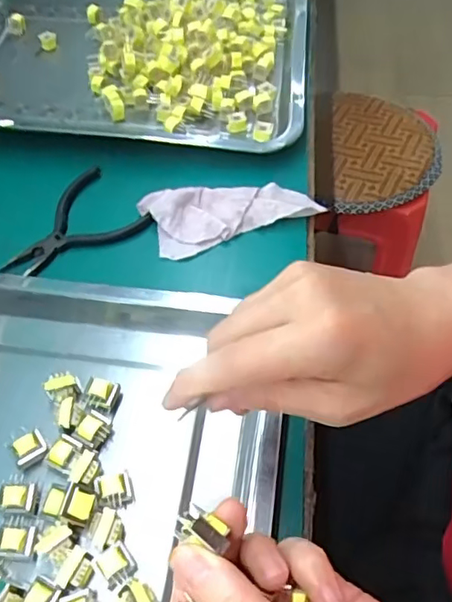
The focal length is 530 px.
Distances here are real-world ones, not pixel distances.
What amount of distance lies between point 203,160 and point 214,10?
0.193 metres

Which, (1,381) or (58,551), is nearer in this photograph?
(58,551)

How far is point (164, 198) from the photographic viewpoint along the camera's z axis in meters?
0.425

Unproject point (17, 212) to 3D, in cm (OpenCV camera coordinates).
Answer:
(-18.6, -7.9, 47.2)

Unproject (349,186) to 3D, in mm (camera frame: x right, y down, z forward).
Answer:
(189, -176, 829)

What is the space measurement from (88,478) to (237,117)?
0.335 meters

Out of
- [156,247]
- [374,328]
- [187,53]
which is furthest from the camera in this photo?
[187,53]

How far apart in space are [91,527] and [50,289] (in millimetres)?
167

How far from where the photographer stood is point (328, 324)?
0.672 ft

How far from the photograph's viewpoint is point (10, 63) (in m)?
0.544

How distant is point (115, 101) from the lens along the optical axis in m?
0.487

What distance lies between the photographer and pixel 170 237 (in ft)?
1.365

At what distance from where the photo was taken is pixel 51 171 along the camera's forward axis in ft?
1.525

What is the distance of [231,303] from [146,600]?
184mm

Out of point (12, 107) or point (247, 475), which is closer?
point (247, 475)

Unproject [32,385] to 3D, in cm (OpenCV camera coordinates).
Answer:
(-12.9, 5.7, 35.0)

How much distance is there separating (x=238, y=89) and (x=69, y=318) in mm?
268

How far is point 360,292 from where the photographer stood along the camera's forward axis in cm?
22.5

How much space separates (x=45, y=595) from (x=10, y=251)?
11.85 inches

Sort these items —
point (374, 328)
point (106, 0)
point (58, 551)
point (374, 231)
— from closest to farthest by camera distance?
1. point (374, 328)
2. point (58, 551)
3. point (106, 0)
4. point (374, 231)

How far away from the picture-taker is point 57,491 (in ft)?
0.971

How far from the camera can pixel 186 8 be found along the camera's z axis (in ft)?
1.738

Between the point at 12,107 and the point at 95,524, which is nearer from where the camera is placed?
the point at 95,524
